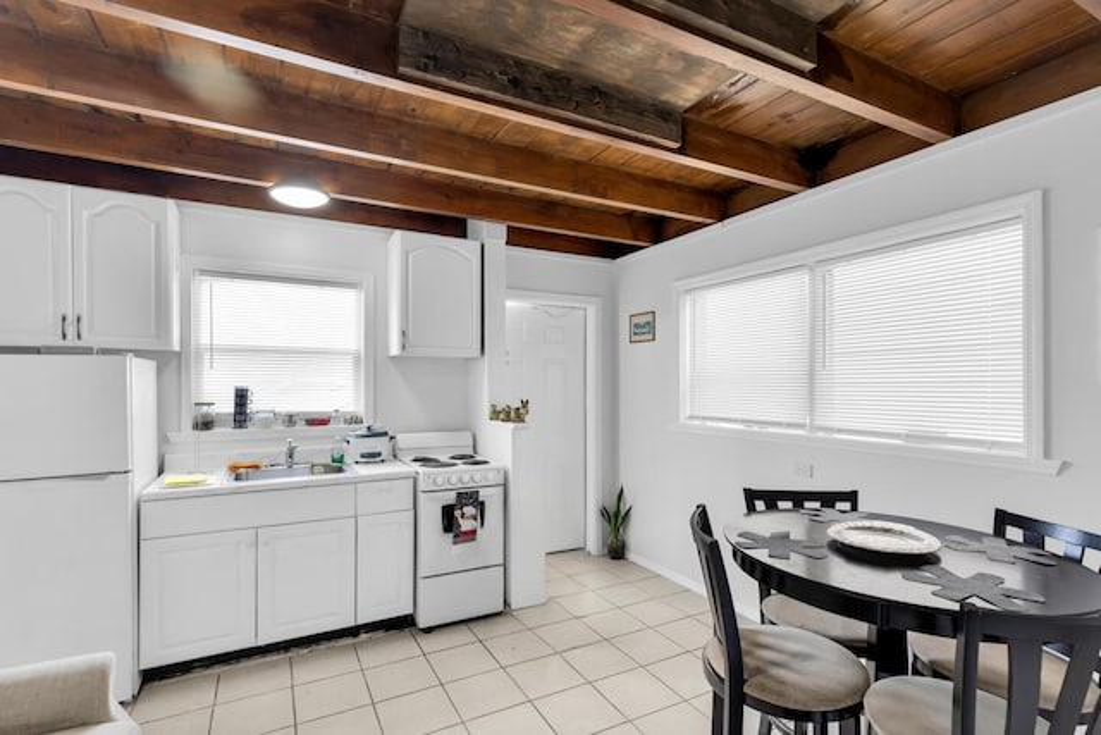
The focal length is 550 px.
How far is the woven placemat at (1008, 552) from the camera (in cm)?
189.2
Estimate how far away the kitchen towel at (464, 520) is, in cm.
340.8
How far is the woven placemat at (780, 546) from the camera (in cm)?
194.4
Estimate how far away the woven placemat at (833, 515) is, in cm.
238.1
